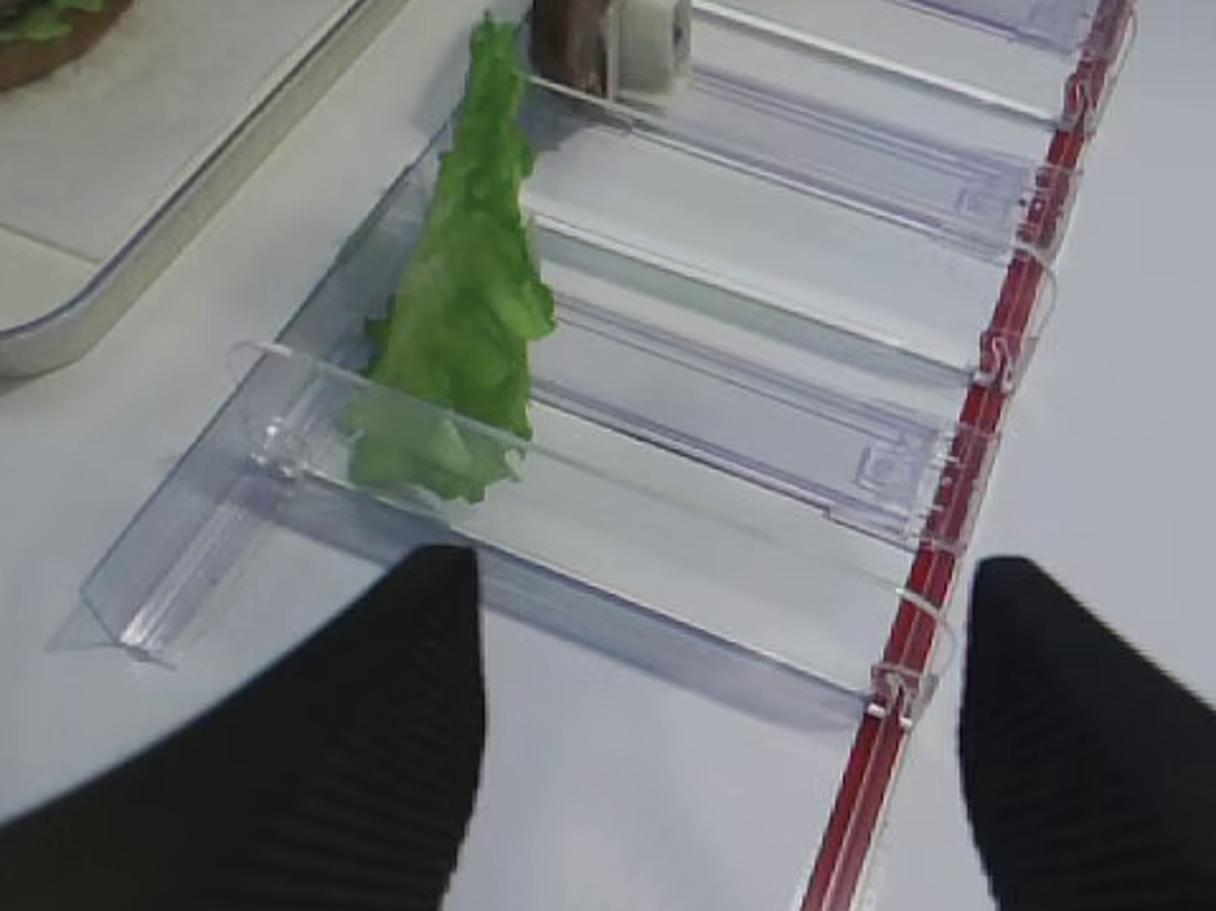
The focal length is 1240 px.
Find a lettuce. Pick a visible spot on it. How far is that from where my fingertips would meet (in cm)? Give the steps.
Where the fingertips would meet: at (736, 614), depth ≈ 12.2 cm
Lettuce: at (470, 308), depth ≈ 27.3 cm
Ahead = object depth - fingertip depth = 27.3 - 12.2 = 15.1 cm
Right of the fingertips ≈ -5.9 cm
Down from the fingertips ≈ -3.7 cm
Straight-line distance = sqrt(ahead^2 + right^2 + down^2) = sqrt(15.1^2 + (-5.9)^2 + (-3.7)^2) = 16.6 cm
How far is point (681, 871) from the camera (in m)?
0.27
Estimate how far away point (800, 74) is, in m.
0.43
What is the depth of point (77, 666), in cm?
28.5
